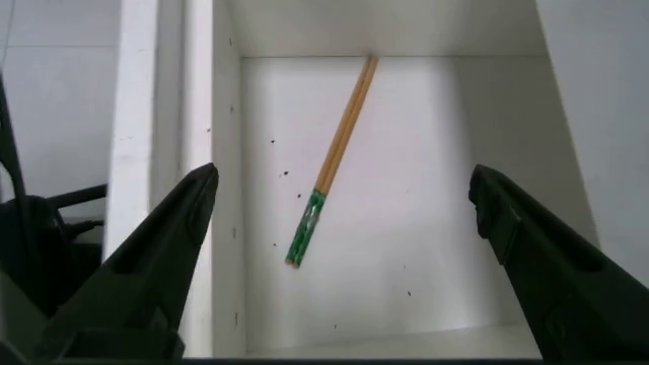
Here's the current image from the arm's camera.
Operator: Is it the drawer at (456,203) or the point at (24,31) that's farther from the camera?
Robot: The point at (24,31)
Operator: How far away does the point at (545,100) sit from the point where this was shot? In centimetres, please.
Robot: Approx. 33.9 centimetres
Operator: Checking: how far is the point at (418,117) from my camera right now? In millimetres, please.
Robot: Approx. 333 millimetres
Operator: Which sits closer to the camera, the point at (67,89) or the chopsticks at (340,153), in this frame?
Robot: The chopsticks at (340,153)
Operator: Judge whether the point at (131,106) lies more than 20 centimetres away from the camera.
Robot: No
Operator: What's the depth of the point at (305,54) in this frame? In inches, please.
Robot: Approx. 13.5 inches
